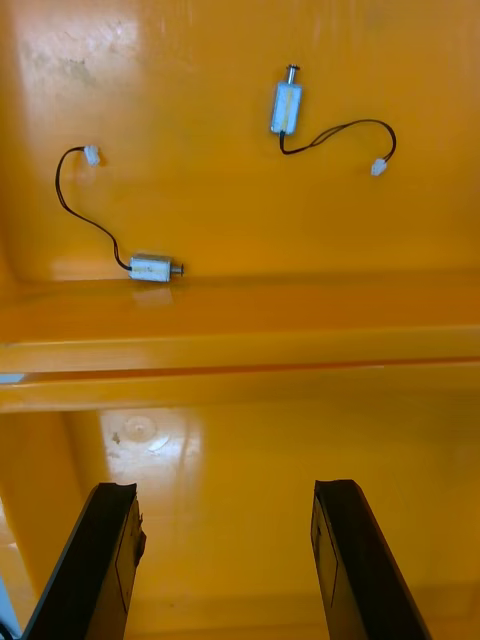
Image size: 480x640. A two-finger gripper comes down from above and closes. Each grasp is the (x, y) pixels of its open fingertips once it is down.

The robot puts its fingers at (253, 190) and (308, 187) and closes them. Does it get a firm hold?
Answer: No

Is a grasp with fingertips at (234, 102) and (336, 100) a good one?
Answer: Yes

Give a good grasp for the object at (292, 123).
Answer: [[249, 109], [320, 115]]

